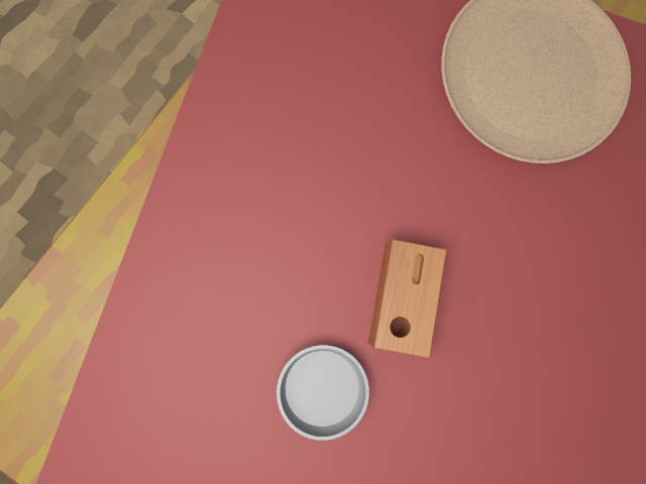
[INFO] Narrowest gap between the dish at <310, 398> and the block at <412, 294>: 1.4 centimeters
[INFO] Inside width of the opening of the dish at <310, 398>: 5.9 centimeters
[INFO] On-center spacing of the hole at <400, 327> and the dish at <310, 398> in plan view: 6.8 centimeters
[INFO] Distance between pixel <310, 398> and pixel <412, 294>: 10.4 centimeters
